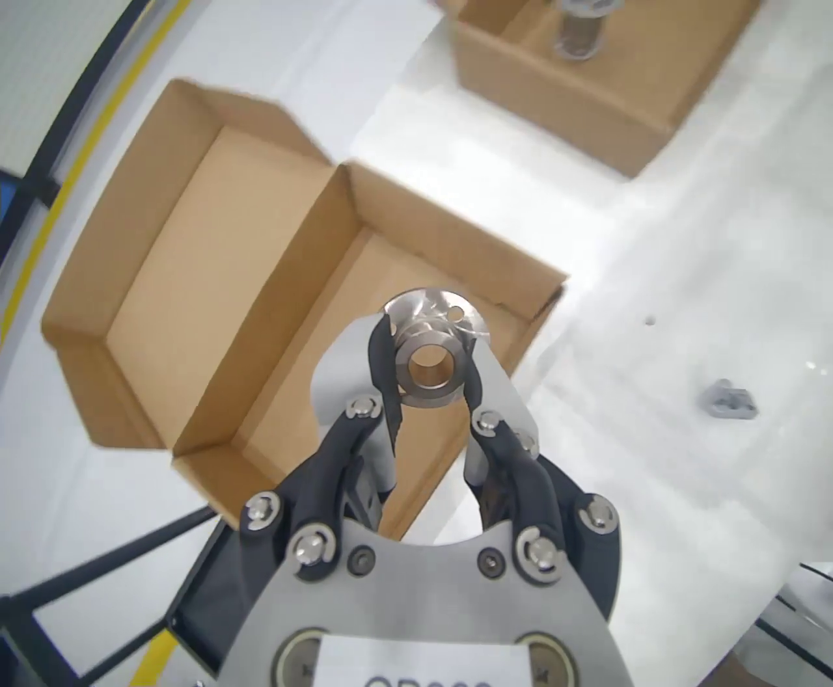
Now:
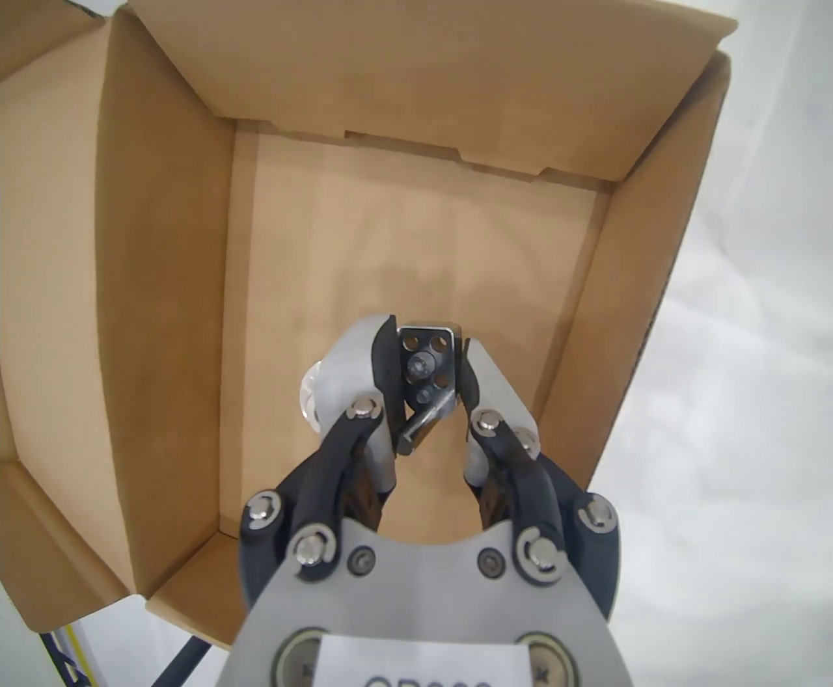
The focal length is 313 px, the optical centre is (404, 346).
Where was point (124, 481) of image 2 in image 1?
[214, 384]
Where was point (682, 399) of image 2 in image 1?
hidden
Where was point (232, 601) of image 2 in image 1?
[229, 484]
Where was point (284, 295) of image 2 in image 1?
[336, 323]
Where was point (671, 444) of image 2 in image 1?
hidden
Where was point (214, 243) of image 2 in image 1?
[313, 285]
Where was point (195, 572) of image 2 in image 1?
[212, 461]
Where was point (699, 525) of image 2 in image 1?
hidden
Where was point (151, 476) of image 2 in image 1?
[223, 390]
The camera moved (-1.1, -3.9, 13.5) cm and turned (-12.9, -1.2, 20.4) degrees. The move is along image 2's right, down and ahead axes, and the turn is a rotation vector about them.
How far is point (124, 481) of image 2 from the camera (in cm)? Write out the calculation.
Match in image 1: (214, 384)
Lens distortion: too large to triangulate
Estimated depth ~ 14.8 cm
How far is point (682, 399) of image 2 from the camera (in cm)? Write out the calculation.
Match in image 1: hidden, so can't triangulate
Estimated depth ~ 15.1 cm
